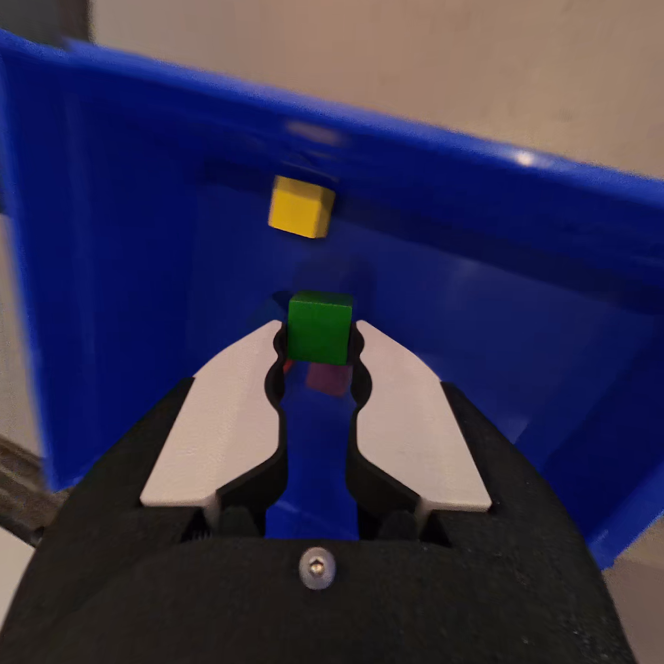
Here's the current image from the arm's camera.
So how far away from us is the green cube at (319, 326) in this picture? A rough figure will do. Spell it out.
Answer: thirteen centimetres
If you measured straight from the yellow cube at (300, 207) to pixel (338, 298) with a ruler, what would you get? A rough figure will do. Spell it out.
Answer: six centimetres
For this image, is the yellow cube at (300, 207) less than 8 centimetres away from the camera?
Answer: no
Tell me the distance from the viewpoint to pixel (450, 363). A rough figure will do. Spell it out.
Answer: twenty centimetres
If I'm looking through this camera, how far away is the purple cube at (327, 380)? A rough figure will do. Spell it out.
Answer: nineteen centimetres
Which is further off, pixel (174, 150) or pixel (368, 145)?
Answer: pixel (174, 150)
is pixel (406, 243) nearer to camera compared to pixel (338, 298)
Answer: no
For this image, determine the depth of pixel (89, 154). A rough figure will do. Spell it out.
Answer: fourteen centimetres
